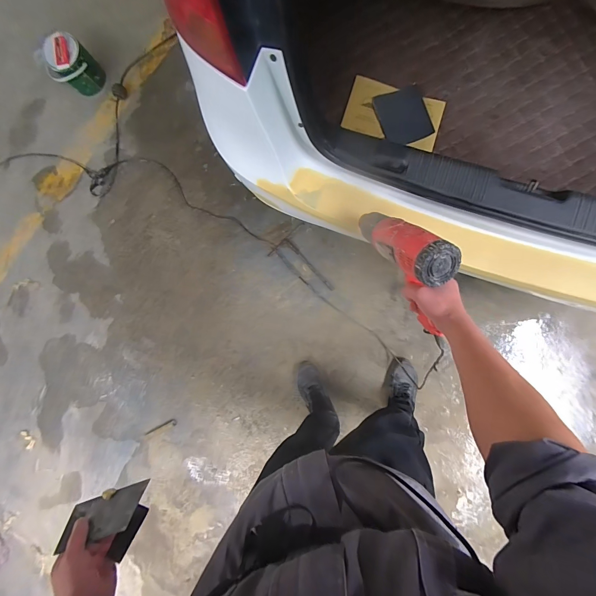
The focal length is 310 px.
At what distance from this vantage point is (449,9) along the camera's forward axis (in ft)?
2.562

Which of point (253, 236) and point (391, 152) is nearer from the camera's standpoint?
point (391, 152)

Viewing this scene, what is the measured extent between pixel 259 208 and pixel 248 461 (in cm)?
110.3

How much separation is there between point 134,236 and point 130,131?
476mm

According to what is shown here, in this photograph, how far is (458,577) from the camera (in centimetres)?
24.3

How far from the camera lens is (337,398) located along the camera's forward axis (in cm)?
131.9

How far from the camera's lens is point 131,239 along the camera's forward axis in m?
1.441

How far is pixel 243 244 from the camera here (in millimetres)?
1328

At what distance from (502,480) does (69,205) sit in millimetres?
1768

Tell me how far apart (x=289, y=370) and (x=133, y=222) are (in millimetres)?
973

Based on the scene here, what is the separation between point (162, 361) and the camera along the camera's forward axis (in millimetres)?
1389

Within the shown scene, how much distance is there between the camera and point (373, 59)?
0.784m

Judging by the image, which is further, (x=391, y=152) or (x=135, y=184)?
(x=135, y=184)

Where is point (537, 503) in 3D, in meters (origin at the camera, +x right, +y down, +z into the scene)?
(0.186, 0.159, 0.244)

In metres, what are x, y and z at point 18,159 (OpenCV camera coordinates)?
(-1.272, -0.631, 1.429)

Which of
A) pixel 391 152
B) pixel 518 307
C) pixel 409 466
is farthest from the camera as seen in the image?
pixel 518 307

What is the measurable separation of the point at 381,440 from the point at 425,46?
93.4cm

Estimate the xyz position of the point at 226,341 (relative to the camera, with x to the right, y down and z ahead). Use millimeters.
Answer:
(-315, 190, 1375)

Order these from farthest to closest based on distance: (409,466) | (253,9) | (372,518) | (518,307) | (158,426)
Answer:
(158,426) → (518,307) → (409,466) → (253,9) → (372,518)

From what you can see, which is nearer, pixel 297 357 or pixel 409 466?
pixel 409 466

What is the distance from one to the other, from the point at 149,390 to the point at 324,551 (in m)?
1.334

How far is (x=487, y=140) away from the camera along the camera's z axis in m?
0.771

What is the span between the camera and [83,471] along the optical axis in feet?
4.716
